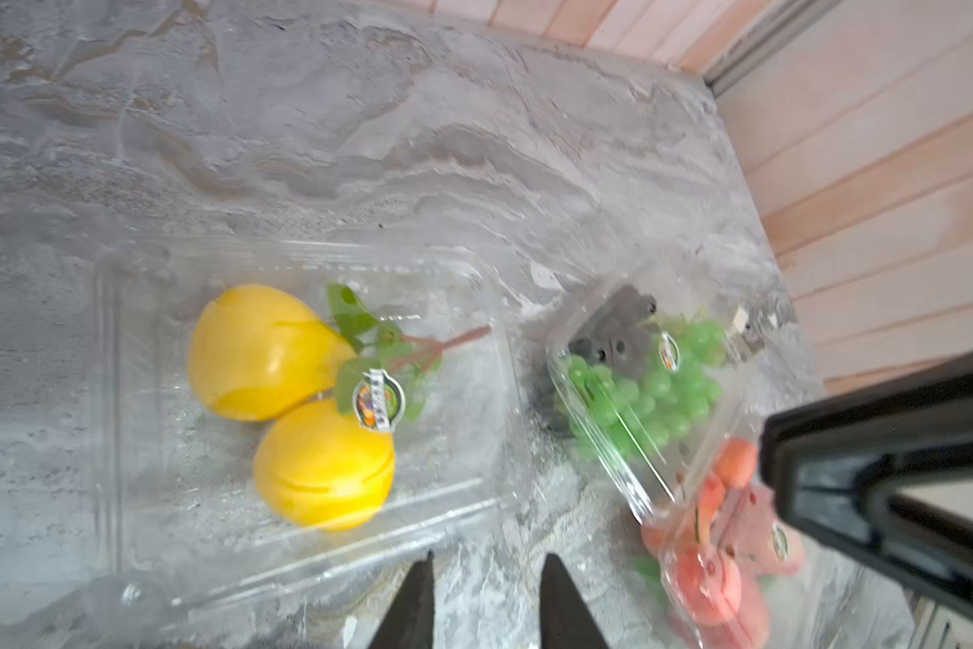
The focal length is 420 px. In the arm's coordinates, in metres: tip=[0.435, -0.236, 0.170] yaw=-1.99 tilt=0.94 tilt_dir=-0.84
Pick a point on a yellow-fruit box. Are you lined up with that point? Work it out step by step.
Yellow-fruit box: pixel (158, 471)
Where the gripper would land if it went straight down: (342, 533)
Error right in the picture ≈ -0.085 m
Error up in the picture ≈ 0.027 m
Picture right, in the arm's axes = (cos(yaw), sin(yaw)) = (cos(-1.99), sin(-1.99)) = (-0.407, -0.913)
Picture up, in the arm's axes = (-sin(yaw), cos(yaw)) = (0.913, -0.407)
Move = error right * picture right + error up * picture up = -0.085 * (-0.407, -0.913) + 0.027 * (0.913, -0.407) = (0.059, 0.067) m
Goal = tip + move = (0.435, -0.236) + (0.059, 0.067) = (0.494, -0.169) m
Length of the move = sqrt(0.059^2 + 0.067^2) = 0.089 m
Lined up (within 0.02 m)? 0.089 >= 0.02, so no
